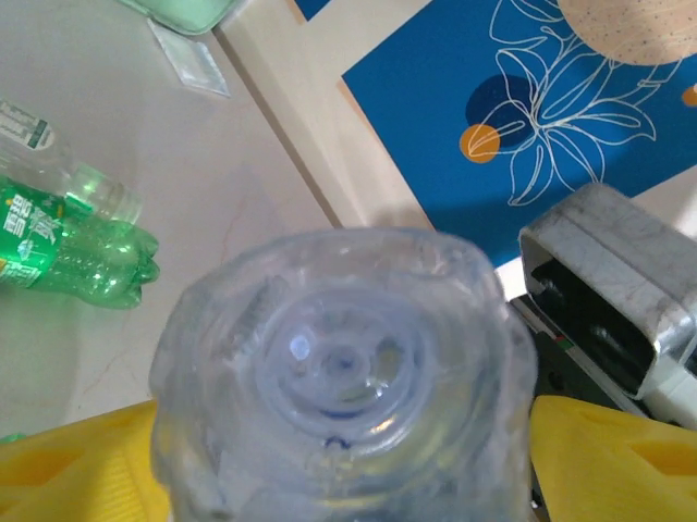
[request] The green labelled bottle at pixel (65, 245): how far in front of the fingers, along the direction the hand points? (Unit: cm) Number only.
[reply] 17
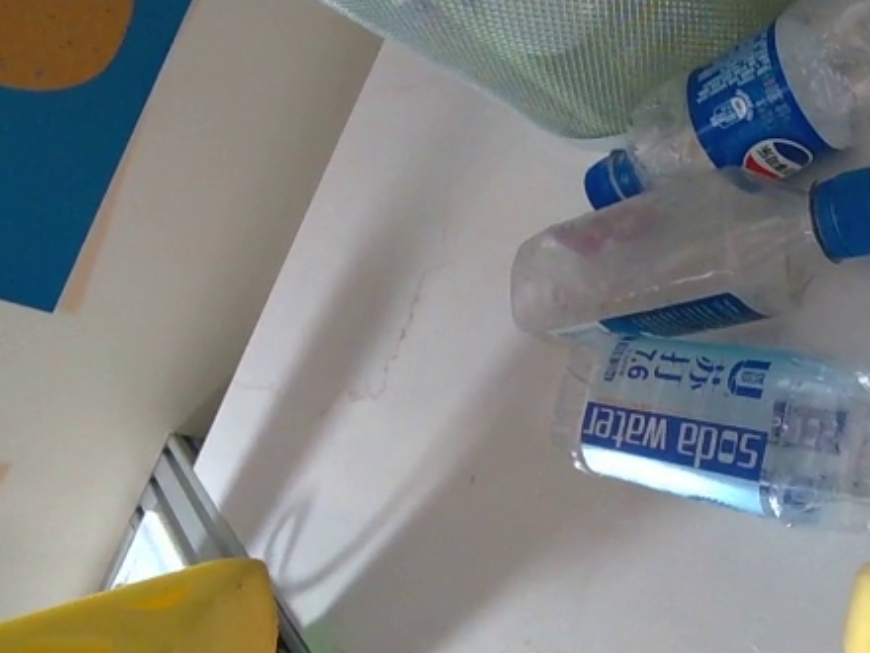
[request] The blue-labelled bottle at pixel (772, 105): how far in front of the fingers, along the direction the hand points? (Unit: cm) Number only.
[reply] 23
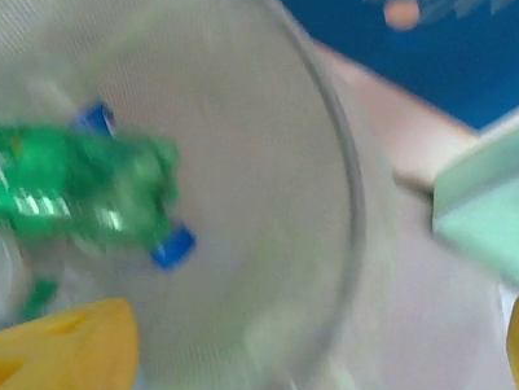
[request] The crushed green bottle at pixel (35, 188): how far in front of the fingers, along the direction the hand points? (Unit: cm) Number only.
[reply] 14
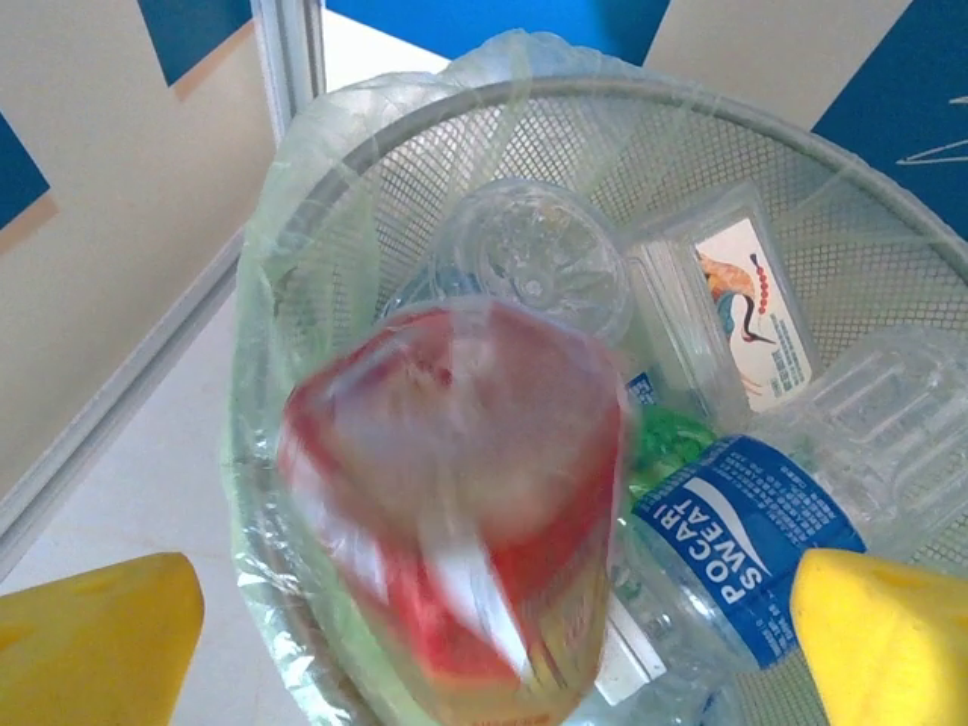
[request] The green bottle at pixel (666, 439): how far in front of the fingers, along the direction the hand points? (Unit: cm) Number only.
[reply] 14
